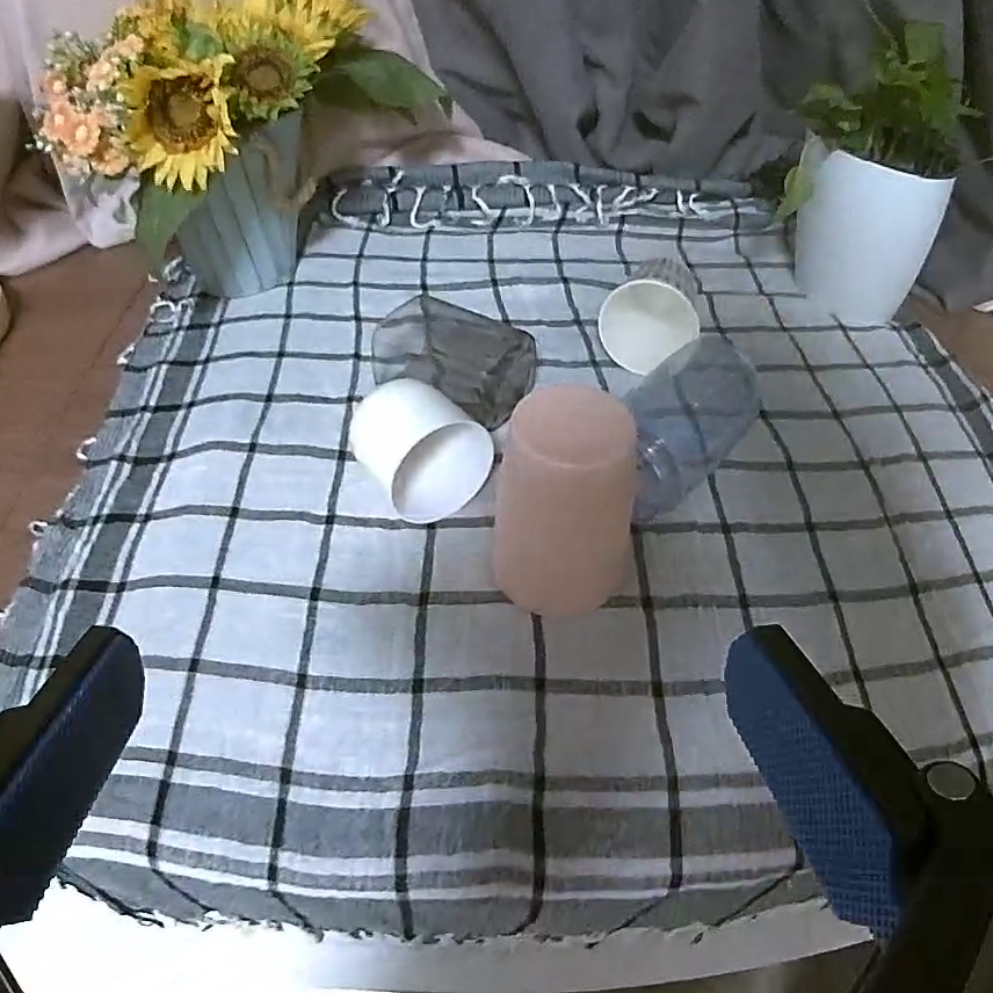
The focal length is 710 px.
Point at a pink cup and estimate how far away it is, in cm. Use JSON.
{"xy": [567, 471], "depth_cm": 30.0}
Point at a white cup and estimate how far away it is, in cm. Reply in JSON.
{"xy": [426, 450], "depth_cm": 39.6}
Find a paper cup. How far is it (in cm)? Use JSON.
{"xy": [651, 314], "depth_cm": 47.7}
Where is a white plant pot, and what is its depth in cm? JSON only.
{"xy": [870, 219], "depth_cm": 47.5}
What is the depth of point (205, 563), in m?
0.394
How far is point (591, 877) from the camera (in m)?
0.257
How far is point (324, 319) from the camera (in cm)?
57.2
